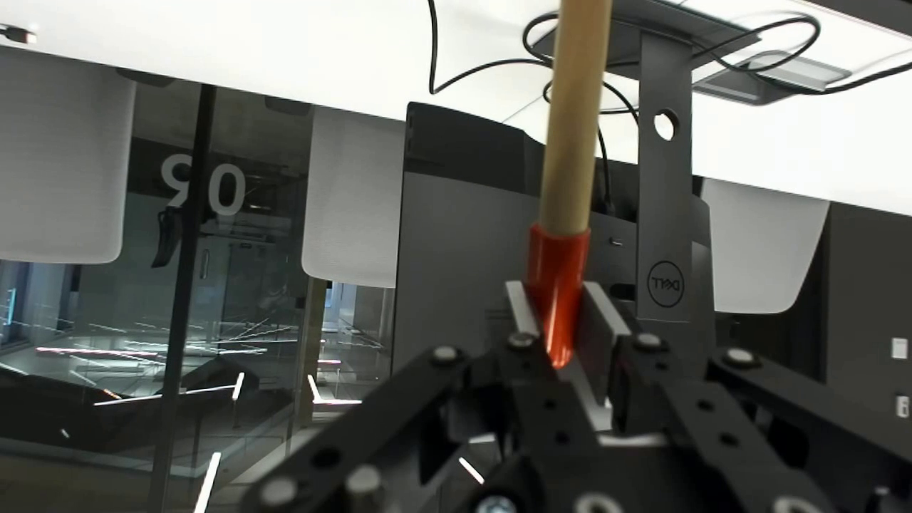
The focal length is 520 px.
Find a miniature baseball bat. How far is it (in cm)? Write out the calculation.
Position in the image: (570, 172)
Edge pixels: (541, 180), (592, 185)
Apparent size = √((592 − 541)² + (185 − 180)²) = 51 px
Real size ≈ 1.5 cm
Distance = focal length × real size / apparent size = 520 × 1.5 / 51 = 15.3 cm
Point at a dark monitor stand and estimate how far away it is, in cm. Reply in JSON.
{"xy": [665, 213], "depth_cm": 63.0}
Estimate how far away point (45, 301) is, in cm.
423.0
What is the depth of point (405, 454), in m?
0.10
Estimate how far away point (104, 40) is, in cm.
85.8
